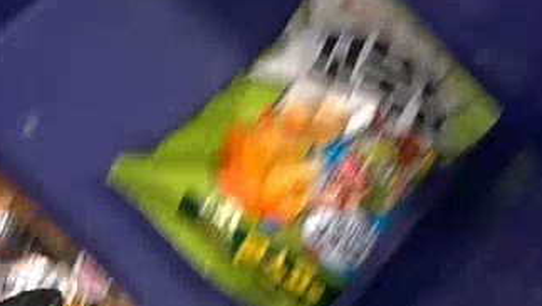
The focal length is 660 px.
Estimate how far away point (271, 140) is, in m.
0.413
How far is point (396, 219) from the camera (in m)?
0.449
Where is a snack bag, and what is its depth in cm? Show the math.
Position in the image: (276, 189)
Edges: (198, 268), (430, 35)
Span in pixels = √((430 - 198)² + (268 - 35)²) = 329 px
Actual span ≈ 21.8 cm
Depth = focal length · actual span / span in pixels = 660 · 21.8 / 329 = 43.7 cm
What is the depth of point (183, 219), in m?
0.402
